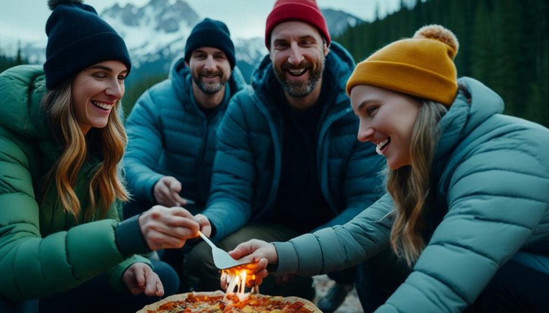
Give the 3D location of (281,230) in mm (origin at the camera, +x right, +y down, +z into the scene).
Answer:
(63, 719, 4689)

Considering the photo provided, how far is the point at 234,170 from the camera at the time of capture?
15.7 feet

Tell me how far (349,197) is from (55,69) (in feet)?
9.00

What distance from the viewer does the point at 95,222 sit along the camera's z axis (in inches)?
99.4

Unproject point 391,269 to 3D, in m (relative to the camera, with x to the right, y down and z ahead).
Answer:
(0.88, 0.85, 3.65)

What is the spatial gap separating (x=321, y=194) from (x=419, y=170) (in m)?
2.22

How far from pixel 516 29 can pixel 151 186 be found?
4600 centimetres

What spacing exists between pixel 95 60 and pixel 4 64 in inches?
2445

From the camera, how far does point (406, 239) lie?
2.79 m

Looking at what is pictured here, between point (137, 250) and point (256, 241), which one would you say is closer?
point (137, 250)

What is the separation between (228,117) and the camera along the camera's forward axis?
495cm

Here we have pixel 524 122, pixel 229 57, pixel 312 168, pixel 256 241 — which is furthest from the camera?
pixel 229 57

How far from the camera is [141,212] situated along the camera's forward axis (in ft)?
17.2

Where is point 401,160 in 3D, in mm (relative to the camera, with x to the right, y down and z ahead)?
(698, 25, 2673)

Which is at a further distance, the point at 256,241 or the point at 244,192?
the point at 244,192

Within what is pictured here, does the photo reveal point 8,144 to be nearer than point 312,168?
Yes

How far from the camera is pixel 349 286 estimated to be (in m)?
5.80

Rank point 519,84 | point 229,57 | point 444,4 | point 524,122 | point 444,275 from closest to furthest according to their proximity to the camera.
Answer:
point 444,275 < point 524,122 < point 229,57 < point 519,84 < point 444,4

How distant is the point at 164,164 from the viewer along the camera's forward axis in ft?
19.6

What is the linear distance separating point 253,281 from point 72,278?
1042mm

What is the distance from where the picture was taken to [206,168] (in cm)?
576

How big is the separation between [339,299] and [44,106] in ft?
12.4

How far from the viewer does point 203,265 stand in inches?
176
